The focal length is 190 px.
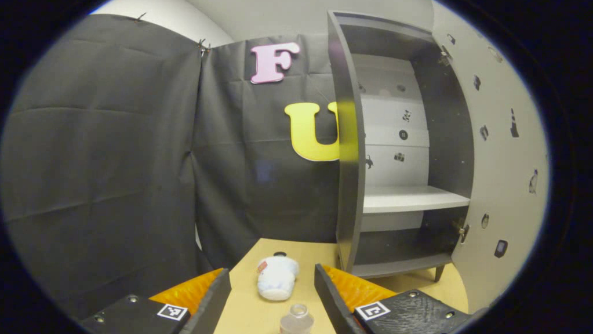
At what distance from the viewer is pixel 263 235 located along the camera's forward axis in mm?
909

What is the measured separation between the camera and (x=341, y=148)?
643mm

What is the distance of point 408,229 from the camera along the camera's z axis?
2.092ft

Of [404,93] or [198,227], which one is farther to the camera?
[198,227]

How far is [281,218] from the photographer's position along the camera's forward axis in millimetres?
891

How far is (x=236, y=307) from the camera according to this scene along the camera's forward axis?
366mm

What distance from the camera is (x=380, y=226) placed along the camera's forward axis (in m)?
0.662

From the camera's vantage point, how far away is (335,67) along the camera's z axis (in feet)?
1.764

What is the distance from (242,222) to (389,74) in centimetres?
110.6

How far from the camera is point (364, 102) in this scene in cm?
66.9

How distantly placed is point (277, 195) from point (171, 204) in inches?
20.78

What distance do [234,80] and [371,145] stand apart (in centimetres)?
81.3

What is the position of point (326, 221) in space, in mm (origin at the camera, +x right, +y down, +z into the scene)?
(155, 304, 873)

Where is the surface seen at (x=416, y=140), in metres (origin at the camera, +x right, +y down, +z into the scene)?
(0.498, -0.131, 0.642)

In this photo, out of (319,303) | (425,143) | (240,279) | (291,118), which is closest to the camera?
(319,303)

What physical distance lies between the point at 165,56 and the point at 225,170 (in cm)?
86.9

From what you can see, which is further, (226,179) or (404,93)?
(226,179)

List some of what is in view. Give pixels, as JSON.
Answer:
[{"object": "bottle", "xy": [296, 326]}]
